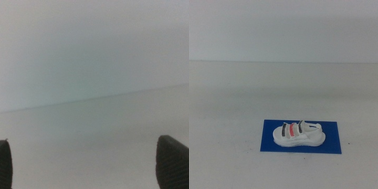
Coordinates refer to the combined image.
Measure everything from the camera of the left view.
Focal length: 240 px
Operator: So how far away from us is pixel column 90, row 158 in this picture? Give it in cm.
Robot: Measured from the camera, pixel column 90, row 158 is 49.0 cm away.
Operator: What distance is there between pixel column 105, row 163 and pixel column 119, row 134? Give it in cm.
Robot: Between pixel column 105, row 163 and pixel column 119, row 134, the distance is 9.4 cm.
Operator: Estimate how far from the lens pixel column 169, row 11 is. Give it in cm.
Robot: Pixel column 169, row 11 lies at roughly 57.7 cm from the camera.
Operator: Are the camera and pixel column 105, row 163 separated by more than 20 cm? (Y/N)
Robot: Y
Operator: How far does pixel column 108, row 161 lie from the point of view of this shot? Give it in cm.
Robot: Measured from the camera, pixel column 108, row 161 is 48.3 cm away.
